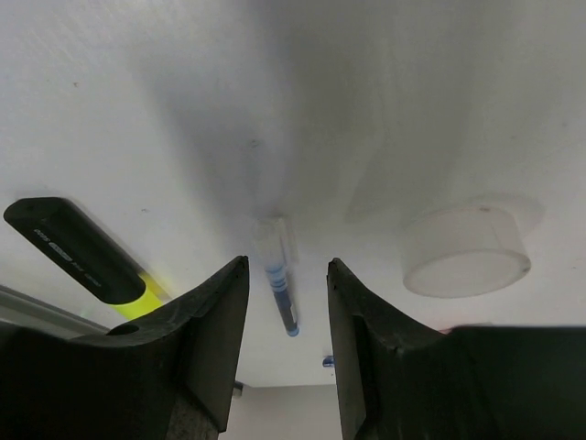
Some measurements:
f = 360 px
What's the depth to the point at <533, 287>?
Approximately 20.8 centimeters.

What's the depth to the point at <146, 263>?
Approximately 18.9 centimeters.

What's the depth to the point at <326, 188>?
Approximately 13.5 centimeters.

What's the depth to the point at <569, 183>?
Approximately 13.0 centimeters.

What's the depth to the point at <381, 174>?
Approximately 12.8 centimeters.

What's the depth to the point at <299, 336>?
Approximately 29.5 centimeters.

